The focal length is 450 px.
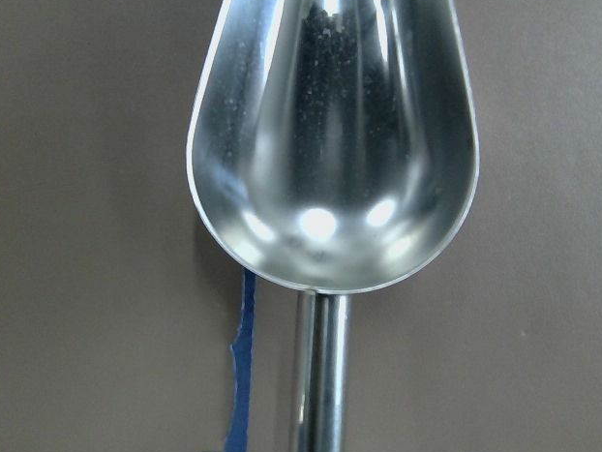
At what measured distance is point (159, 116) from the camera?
193 mm

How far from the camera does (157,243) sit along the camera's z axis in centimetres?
19.6

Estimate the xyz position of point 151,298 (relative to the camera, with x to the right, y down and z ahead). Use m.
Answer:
(-0.066, 0.032, 0.197)

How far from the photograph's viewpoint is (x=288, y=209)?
0.592ft

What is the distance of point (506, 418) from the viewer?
0.197 metres

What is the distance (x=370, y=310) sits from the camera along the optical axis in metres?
0.196

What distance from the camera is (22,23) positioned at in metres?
0.192

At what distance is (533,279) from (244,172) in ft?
0.435

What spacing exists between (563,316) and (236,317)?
0.470 feet

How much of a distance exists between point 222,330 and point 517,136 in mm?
153

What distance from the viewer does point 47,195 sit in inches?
7.71

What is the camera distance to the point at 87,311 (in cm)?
19.8

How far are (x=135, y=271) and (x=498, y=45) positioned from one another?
0.184 meters

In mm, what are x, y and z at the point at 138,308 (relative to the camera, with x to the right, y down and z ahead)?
(-71, 36, 198)

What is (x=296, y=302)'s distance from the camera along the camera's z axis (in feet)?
0.644

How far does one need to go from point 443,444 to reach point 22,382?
0.621 ft

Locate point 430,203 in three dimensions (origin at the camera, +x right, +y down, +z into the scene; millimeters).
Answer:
(51, -9, 178)

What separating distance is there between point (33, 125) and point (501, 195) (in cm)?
20.5
